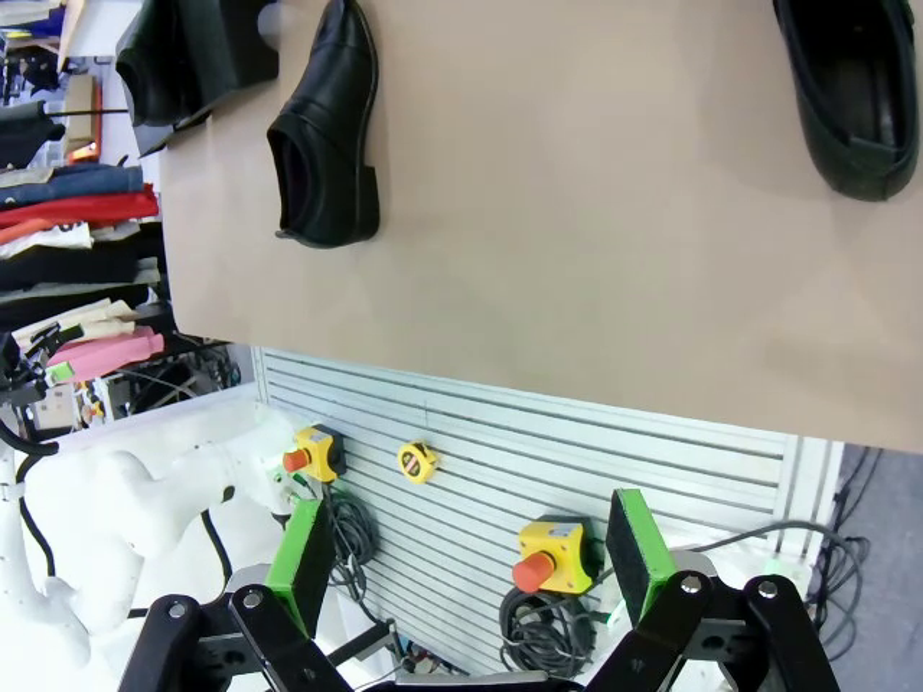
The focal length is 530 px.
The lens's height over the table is 35.7 centimetres.
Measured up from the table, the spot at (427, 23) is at 0.0 centimetres.
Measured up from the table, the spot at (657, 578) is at 27.0 centimetres.
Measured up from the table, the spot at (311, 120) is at 7.8 centimetres.
